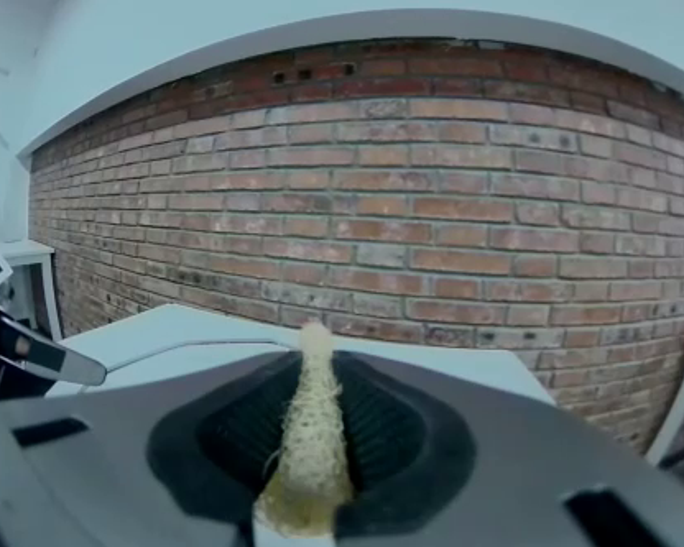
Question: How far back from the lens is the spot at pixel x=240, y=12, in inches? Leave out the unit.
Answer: 14.6

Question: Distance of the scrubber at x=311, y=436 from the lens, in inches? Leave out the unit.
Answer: 3.8

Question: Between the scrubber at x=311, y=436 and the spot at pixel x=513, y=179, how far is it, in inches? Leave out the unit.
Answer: 24.2

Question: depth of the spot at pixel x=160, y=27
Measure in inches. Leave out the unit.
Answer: 16.2

